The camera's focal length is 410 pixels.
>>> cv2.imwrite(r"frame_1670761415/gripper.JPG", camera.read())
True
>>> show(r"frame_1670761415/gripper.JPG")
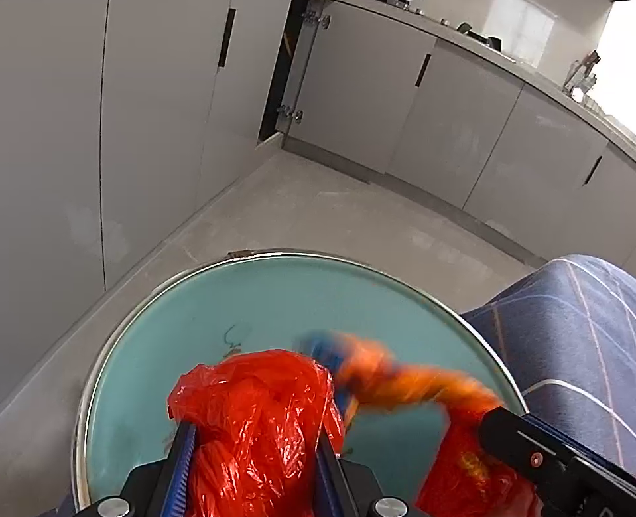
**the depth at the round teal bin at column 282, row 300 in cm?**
About 23.7 cm

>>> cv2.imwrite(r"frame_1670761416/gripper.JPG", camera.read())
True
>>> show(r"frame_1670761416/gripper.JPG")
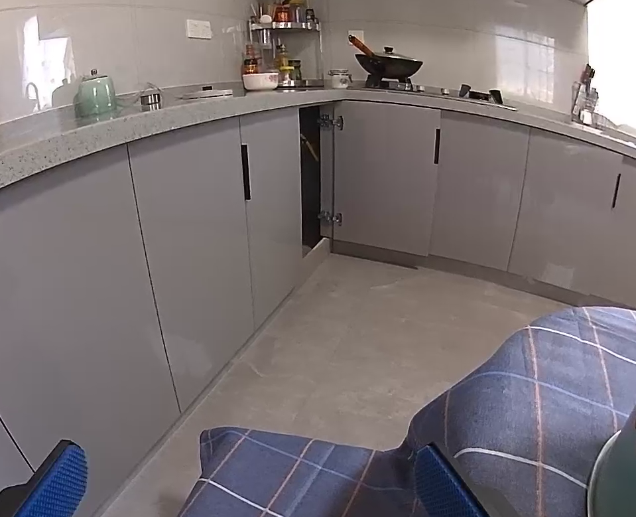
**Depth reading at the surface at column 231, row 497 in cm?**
About 42.8 cm

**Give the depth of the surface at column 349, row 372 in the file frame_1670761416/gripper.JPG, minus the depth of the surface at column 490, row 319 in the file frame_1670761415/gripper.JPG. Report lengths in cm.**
92.8 cm

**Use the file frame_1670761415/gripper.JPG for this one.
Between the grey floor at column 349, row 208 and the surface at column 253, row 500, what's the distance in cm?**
About 152.3 cm

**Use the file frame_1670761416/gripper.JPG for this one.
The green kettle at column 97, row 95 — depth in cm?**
About 102.5 cm

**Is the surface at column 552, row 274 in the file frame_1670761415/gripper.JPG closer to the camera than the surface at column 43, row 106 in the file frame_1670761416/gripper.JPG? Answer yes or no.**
Yes

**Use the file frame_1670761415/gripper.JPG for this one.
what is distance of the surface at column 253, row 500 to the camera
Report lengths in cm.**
About 8.7 cm

